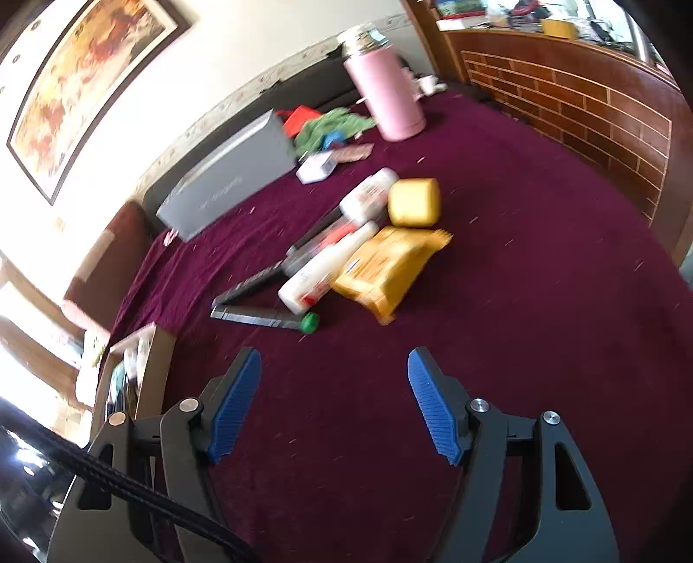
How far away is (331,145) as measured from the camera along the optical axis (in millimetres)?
384

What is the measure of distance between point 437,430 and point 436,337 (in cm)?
9.5

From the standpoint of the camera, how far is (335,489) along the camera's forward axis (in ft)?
0.424

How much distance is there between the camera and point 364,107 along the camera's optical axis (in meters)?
0.467

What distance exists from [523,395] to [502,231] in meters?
0.125

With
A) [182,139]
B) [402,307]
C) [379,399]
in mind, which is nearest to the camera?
[379,399]

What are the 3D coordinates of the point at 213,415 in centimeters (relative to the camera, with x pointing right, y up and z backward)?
(-3.6, -4.0, -6.8)

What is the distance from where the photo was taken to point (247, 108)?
1.189 m

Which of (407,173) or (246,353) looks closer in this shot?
(246,353)

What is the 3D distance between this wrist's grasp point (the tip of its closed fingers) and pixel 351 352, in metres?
0.058

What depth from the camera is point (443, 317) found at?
0.166 m

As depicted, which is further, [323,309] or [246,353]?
[323,309]

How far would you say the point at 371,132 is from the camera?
0.383 m

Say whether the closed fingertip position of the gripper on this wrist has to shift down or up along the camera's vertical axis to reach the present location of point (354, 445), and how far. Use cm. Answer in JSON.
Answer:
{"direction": "down", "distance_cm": 6.3}

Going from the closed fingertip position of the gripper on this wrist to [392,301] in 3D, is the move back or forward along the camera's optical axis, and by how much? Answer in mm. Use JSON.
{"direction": "forward", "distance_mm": 46}

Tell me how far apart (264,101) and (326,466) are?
5.047ft

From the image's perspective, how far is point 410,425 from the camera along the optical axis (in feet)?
0.445

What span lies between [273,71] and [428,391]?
1697 mm

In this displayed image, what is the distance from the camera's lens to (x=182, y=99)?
1139 millimetres

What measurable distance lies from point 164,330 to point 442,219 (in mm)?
346

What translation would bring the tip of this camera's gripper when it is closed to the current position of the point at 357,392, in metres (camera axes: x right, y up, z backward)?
(0.015, -0.034, -0.036)

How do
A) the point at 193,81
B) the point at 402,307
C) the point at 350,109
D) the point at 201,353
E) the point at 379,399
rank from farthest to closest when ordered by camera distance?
the point at 193,81, the point at 350,109, the point at 201,353, the point at 402,307, the point at 379,399

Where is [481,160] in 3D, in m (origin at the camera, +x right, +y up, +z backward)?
(0.160, 0.133, -0.231)

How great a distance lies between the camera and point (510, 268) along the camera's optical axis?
0.158 metres

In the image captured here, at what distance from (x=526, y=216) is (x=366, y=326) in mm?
160

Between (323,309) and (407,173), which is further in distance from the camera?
(407,173)

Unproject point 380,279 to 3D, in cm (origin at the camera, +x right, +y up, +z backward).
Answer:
(3.2, 0.3, -17.6)
